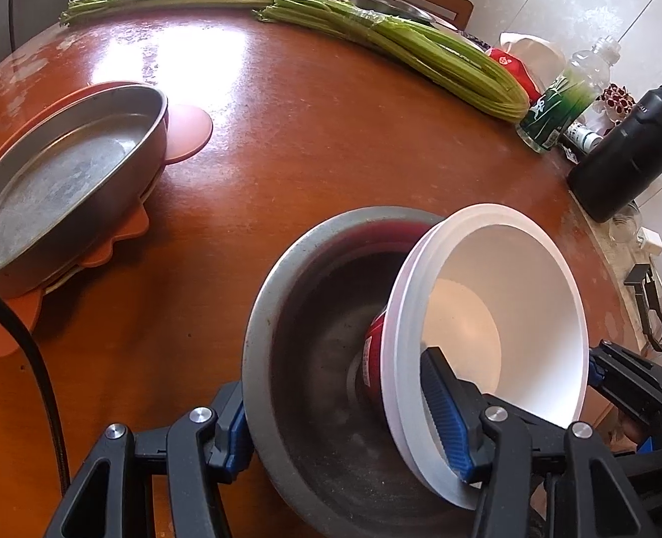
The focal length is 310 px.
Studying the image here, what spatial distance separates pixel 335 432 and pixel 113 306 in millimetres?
113

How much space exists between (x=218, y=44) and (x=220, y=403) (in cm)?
34.5

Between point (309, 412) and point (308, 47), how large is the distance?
36.9 cm

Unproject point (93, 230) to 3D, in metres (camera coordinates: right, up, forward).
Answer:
(-0.084, 0.014, 0.084)

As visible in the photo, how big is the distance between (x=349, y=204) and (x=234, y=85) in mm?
153

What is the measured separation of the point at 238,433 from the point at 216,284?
0.260 feet

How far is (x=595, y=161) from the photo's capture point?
301mm

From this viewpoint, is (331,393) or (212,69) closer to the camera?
(331,393)

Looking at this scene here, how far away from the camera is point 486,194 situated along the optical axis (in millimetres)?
246

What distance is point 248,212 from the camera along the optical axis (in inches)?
6.40

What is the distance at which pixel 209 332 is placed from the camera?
12.7 cm

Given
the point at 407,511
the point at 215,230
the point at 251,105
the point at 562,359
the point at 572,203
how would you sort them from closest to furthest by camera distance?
the point at 407,511
the point at 562,359
the point at 215,230
the point at 251,105
the point at 572,203

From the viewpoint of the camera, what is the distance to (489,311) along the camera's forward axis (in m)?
0.134

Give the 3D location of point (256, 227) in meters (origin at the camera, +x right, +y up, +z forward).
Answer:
(-0.040, 0.022, 0.159)

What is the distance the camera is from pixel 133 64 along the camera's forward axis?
0.204 m

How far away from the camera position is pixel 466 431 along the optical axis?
6.7 cm

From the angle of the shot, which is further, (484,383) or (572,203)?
(572,203)

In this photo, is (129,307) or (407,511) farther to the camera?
(129,307)

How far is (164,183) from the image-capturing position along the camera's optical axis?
15.5 centimetres

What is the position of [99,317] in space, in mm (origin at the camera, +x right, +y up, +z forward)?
(-107, -21, 111)

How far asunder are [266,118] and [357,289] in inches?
6.15

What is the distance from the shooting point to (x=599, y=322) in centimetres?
22.4

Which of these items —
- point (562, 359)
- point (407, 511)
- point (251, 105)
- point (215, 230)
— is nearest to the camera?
point (407, 511)
